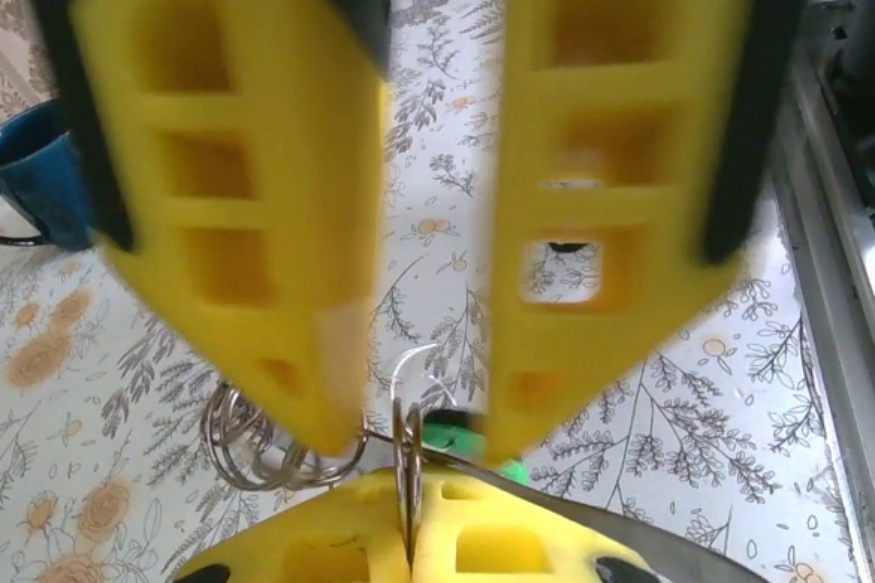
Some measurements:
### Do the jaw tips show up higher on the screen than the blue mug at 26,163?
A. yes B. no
B

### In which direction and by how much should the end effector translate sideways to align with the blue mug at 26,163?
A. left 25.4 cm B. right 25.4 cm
A

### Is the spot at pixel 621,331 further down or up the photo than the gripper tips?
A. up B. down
A

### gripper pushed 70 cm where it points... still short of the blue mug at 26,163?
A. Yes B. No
B

